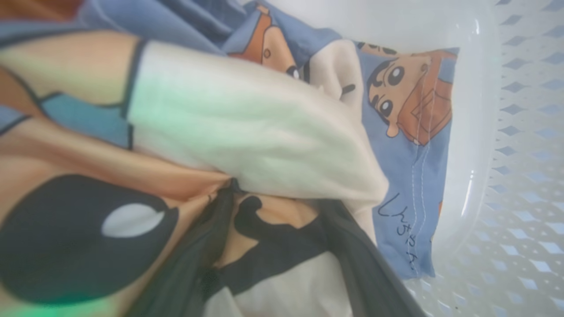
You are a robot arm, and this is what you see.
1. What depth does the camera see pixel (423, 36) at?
Its depth is about 15 cm.
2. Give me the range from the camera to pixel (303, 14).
Roughly 13 cm from the viewpoint.
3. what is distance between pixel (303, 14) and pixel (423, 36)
About 9 cm, straight-line.
